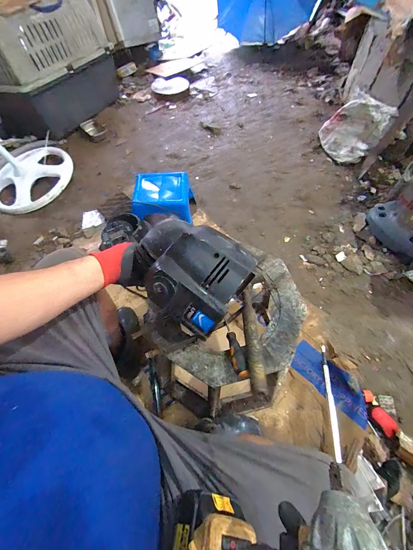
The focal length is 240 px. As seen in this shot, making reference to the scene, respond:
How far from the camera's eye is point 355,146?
1433 millimetres

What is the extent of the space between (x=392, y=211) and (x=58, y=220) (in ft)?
5.504

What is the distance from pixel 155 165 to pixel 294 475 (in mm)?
1521

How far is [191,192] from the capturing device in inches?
47.82

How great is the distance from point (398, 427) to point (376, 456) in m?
0.124

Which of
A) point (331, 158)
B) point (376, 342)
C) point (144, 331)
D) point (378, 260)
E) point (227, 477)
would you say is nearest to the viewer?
point (227, 477)

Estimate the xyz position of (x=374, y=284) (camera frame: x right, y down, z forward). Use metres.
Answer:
(0.737, 0.042, 1.063)

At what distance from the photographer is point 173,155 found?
148.2cm

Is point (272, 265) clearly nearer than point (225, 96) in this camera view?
Yes

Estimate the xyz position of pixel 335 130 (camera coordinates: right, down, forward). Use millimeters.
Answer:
(776, -870, 1448)

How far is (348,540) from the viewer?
7.04 inches

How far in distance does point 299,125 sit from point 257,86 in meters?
0.606

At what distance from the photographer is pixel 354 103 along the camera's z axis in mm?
1339

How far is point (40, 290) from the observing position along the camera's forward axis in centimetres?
37.6

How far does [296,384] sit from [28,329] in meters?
0.777

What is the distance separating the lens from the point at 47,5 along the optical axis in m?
1.178

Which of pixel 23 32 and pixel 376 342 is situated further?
pixel 23 32

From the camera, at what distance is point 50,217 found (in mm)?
1242

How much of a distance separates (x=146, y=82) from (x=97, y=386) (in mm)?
2394

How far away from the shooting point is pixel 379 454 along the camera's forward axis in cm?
67.9

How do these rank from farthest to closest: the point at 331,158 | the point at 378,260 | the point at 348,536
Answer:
the point at 331,158, the point at 378,260, the point at 348,536

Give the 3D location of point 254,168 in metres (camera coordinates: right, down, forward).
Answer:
(0.290, -0.642, 1.449)

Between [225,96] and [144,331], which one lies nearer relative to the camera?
[144,331]
